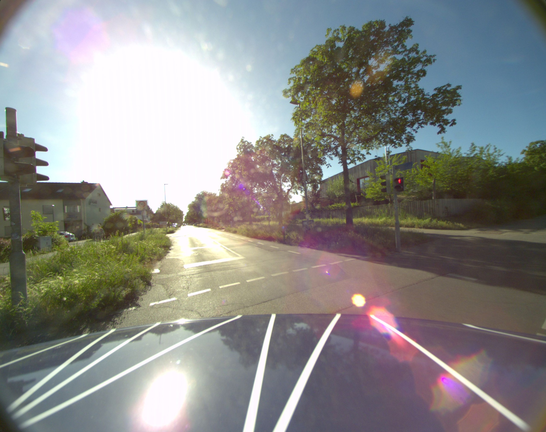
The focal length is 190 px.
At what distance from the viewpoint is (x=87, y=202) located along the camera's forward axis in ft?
98.8

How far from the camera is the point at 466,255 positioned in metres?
6.70

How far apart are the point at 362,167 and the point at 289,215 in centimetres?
1607

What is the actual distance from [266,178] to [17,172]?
18.6 metres

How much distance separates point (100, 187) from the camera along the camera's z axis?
3496 centimetres

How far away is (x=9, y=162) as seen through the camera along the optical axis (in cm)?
279

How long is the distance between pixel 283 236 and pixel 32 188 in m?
10.0

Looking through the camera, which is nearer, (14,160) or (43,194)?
(14,160)

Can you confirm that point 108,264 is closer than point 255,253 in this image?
Yes

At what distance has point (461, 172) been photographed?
1607cm

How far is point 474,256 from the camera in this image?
661 cm

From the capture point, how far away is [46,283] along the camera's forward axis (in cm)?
475

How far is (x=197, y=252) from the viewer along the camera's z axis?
35.3 ft

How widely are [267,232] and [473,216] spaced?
15.0 metres

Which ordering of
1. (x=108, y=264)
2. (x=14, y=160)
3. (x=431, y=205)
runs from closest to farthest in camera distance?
1. (x=14, y=160)
2. (x=108, y=264)
3. (x=431, y=205)

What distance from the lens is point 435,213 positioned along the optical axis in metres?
14.9

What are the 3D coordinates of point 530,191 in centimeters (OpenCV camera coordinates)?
(2860, -296, 2137)

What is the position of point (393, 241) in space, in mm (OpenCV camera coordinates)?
(5392, 1036, 8672)

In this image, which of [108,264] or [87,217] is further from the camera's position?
[87,217]

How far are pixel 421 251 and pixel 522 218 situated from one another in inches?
798

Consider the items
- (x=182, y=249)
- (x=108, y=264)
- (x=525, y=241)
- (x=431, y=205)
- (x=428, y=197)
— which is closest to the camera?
(x=108, y=264)

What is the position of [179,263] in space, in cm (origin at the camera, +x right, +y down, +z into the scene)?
(-401, 193, 811)

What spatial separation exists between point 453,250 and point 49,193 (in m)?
46.3
